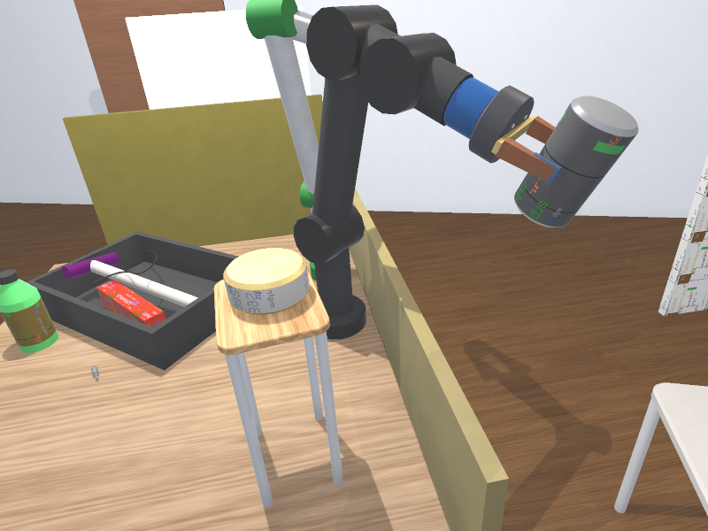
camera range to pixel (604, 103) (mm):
438
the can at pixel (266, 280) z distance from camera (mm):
435
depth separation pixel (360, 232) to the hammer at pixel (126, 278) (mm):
147
